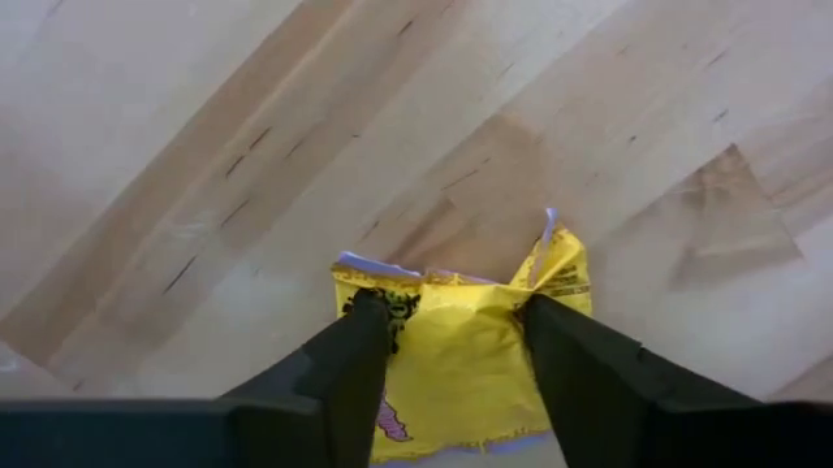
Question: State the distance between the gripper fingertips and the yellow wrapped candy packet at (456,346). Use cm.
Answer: 1.1 cm

